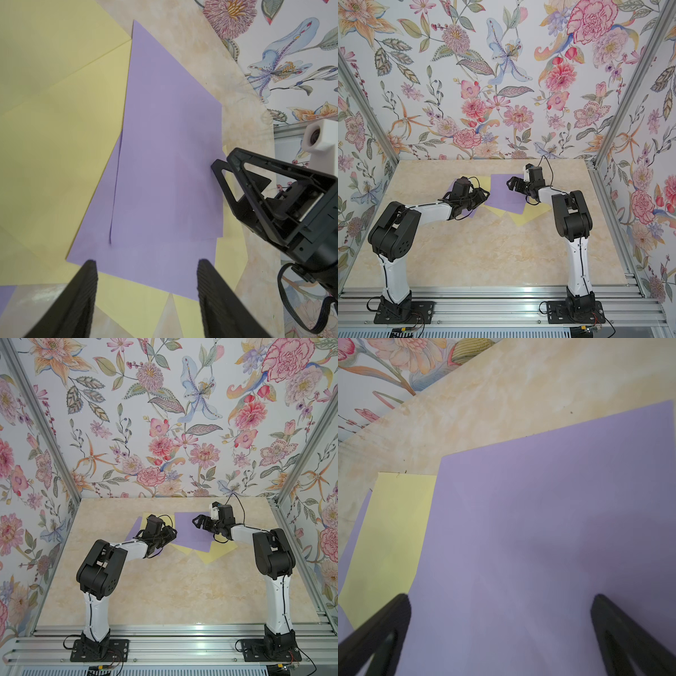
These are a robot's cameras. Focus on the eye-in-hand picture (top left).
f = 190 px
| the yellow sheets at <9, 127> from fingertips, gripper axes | Left by 0.079 metres; up by 0.054 metres; forward by 0.044 metres. |
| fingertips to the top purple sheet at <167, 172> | 0.120 metres. |
